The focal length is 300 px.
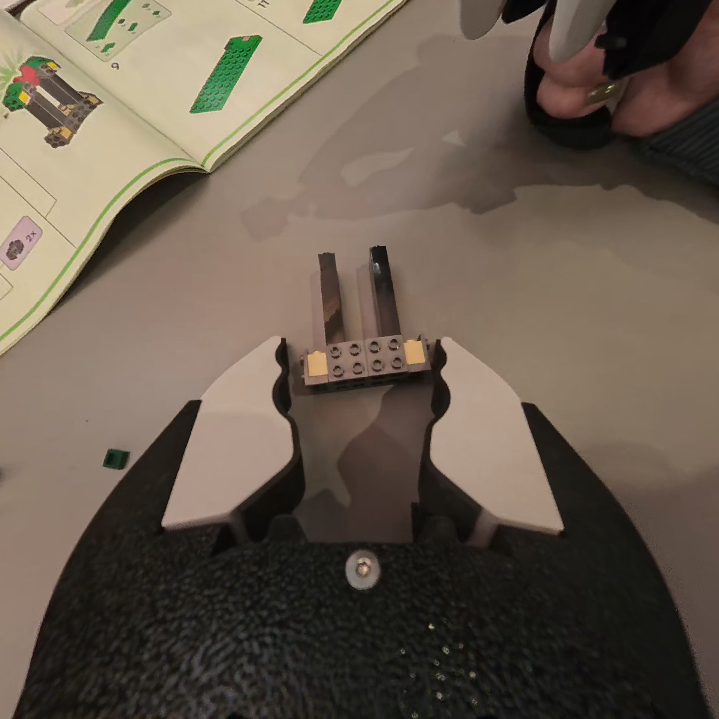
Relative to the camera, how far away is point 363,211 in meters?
0.163

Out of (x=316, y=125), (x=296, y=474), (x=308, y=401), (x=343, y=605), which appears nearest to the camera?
(x=343, y=605)

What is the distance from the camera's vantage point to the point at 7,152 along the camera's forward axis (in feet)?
0.521

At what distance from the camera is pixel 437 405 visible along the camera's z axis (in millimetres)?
102

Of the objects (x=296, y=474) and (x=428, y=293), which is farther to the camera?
(x=428, y=293)

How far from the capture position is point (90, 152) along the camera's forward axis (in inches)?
6.01

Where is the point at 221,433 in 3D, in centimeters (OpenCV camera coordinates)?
(-3.6, 1.9, 7.9)

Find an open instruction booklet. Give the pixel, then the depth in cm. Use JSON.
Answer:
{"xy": [117, 117], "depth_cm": 16.1}

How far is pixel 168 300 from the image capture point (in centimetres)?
15.2

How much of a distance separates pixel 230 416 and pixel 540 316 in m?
0.146

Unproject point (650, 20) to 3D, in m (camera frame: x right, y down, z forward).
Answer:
(0.089, -0.103, 0.092)

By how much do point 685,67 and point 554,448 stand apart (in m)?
0.175

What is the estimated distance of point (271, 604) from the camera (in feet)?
0.150

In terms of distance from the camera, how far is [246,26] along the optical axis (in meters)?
0.190

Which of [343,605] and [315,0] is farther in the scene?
[315,0]

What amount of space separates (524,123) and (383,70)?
0.091 meters

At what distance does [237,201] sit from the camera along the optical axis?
6.48 inches

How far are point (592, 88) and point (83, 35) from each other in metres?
0.293
